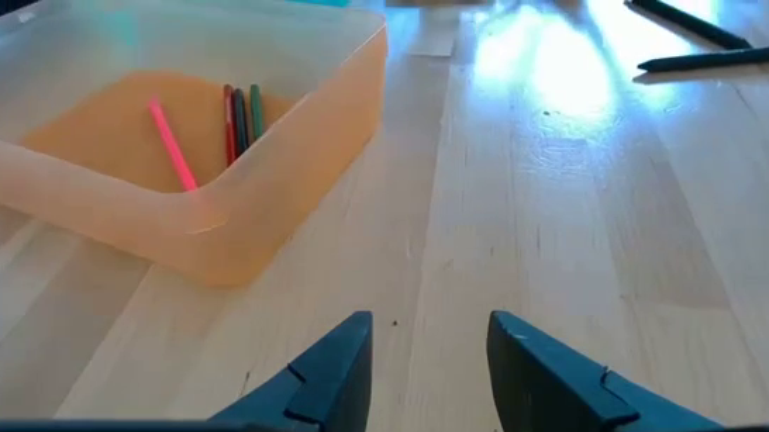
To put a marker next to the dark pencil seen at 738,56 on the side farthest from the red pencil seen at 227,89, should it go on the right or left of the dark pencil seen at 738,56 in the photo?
right
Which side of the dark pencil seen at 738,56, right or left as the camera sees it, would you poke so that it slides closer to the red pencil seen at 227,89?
right
